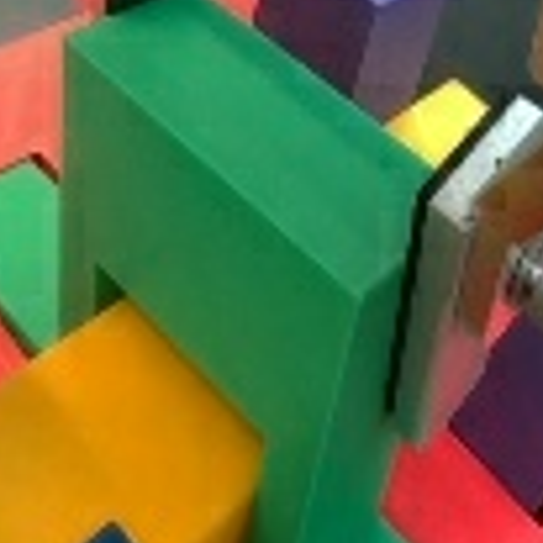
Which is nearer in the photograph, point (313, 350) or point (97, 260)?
point (313, 350)

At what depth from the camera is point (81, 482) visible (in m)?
0.122

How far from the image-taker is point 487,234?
0.336 feet

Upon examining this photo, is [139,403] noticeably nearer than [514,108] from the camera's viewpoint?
No

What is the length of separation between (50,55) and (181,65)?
112 mm

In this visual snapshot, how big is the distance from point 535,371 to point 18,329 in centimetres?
10.7

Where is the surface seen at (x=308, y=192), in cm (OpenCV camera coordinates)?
(0.5, -0.8, 11.6)

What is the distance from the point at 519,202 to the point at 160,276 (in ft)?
0.187

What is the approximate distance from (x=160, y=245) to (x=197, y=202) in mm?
12

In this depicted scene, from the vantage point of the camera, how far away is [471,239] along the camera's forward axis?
103 millimetres

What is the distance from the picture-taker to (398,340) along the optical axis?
11.6cm

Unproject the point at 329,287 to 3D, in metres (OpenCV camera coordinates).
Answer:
(0.007, 0.002, 0.106)

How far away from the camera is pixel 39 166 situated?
0.207m

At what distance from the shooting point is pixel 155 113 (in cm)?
12.1

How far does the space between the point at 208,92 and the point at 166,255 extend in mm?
20

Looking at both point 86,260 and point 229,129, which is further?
point 86,260

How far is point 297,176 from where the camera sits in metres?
0.117

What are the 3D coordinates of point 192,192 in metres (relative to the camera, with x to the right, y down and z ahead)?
(-0.011, -0.008, 0.119)

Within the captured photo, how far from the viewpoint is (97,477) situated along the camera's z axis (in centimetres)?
12.3

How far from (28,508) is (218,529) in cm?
2.9

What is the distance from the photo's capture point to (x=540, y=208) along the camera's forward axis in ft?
0.327
